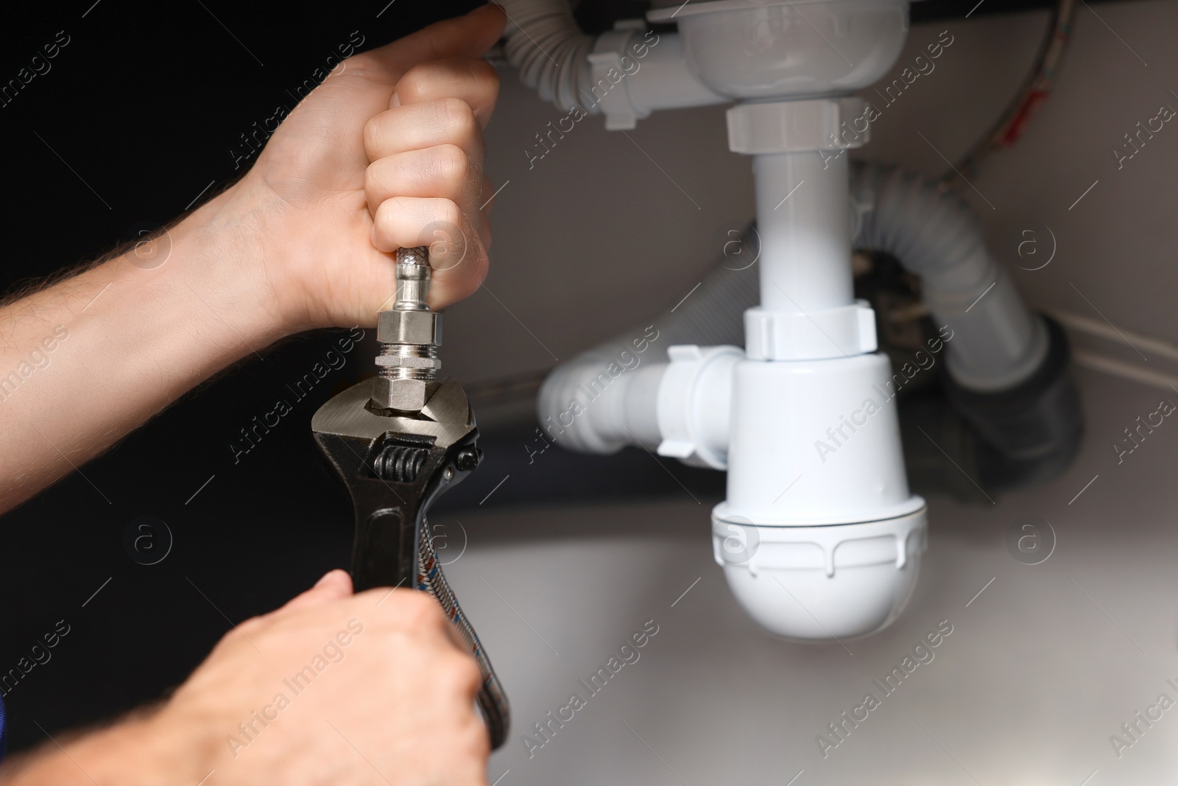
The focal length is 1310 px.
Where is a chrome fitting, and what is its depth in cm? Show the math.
Location: (408, 338)
Edge pixels: (402, 410), (417, 247)
Apparent size = √((417 - 402)² + (410 - 247)²) = 164 px
Real size ≈ 6.2 cm
Depth = focal length × real size / apparent size = 1310 × 6.2 / 164 = 49.5 cm
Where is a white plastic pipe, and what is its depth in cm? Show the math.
Location: (804, 231)
Edge pixels: (798, 152), (808, 311)
Apparent size = √((808 - 798)² + (311 - 152)²) = 159 px
Real size ≈ 6.7 cm
Depth = focal length × real size / apparent size = 1310 × 6.7 / 159 = 55.2 cm
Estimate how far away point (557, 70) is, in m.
0.612
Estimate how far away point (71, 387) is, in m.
0.562
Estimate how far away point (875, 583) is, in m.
0.548
